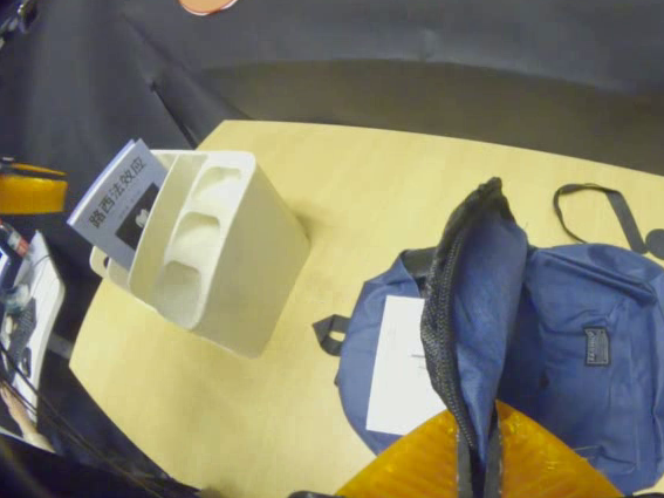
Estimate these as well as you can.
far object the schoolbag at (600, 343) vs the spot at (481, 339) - the schoolbag at (600, 343)
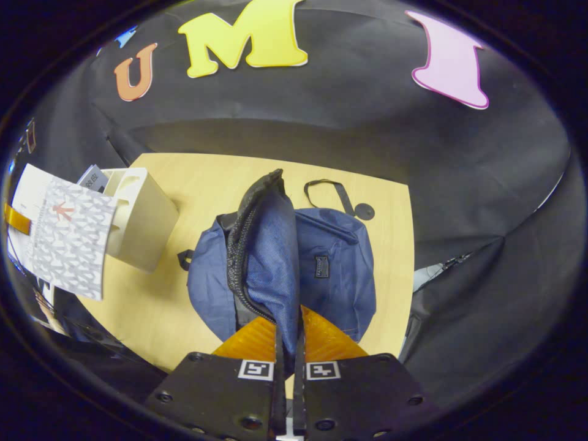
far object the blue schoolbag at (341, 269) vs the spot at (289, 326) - the blue schoolbag at (341, 269)
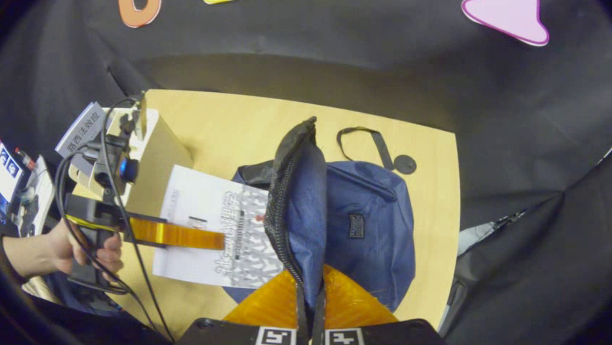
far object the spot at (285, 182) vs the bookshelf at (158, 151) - the bookshelf at (158, 151)
